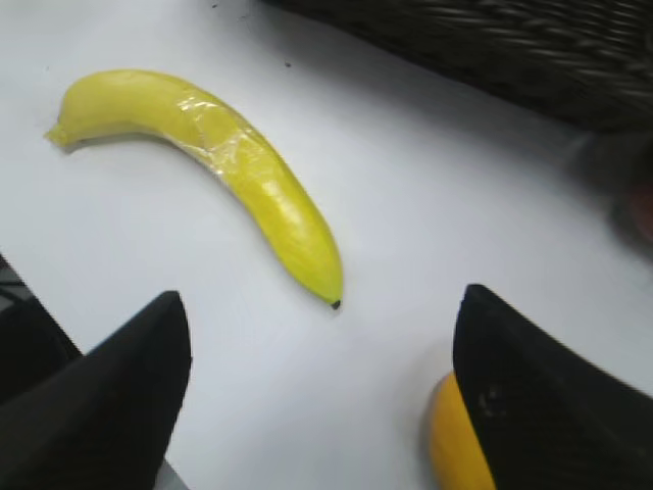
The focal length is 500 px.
- Which gripper-frame move puts the fingers right at the banana @ x=118, y=101?
- left 10.0 cm, up 2.5 cm and forward 16.1 cm
- Check the distance from my fingertips to the basket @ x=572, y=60.
- 15.6 cm
